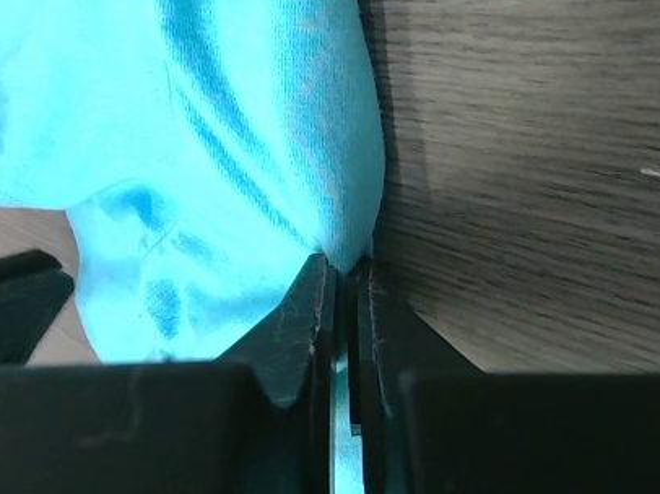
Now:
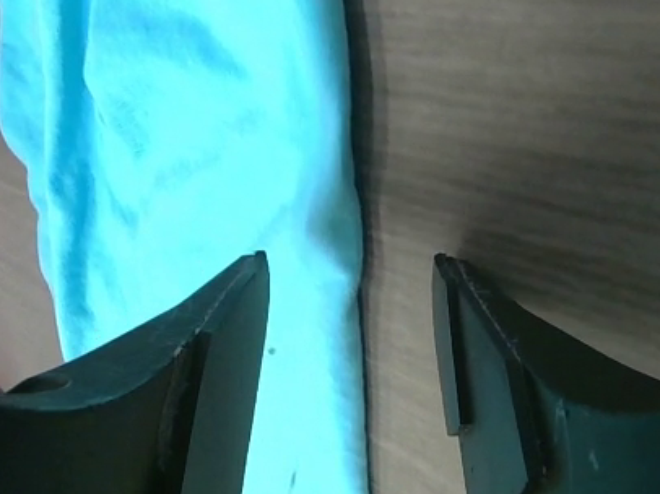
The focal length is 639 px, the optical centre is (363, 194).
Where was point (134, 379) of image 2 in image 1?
on the gripper
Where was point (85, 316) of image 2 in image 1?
hidden
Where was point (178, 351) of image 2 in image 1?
on the gripper
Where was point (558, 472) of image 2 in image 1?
on the gripper
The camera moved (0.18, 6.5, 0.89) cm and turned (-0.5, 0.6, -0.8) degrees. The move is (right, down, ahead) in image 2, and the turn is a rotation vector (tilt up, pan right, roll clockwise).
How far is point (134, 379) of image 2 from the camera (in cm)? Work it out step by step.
Match in image 1: it moves with the camera, so can't triangulate
Depth by eye ≈ 7.5 cm
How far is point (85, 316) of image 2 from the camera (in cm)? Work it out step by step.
Match in image 1: hidden, so can't triangulate
Depth by eye ≈ 29.5 cm
